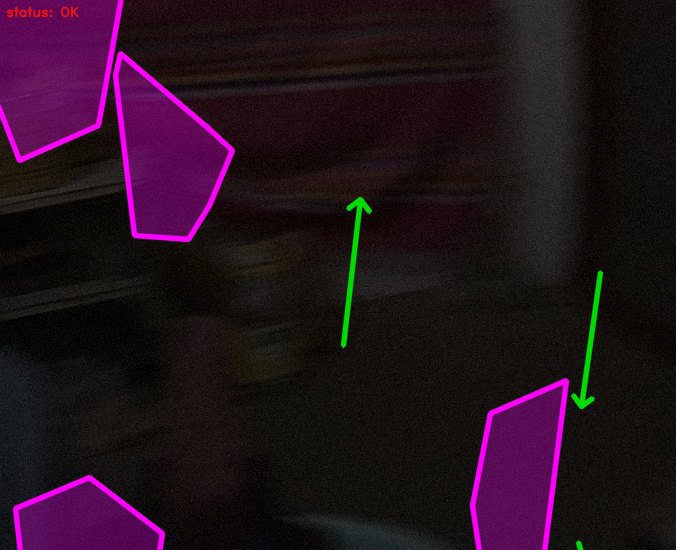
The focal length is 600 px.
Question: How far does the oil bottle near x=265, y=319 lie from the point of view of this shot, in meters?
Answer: 1.26 meters

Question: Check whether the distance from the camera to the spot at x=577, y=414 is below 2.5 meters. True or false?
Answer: true

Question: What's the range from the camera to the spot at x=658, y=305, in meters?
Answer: 1.44 meters

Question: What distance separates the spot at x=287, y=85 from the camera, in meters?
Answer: 1.35 meters

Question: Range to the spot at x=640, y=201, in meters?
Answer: 1.42 meters

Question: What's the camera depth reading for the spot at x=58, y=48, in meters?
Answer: 1.12 meters

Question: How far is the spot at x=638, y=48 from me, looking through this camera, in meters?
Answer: 1.29 meters

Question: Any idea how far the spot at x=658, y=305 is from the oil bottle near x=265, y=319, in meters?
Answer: 1.04 meters

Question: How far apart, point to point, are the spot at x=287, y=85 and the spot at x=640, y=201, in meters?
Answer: 0.94 meters

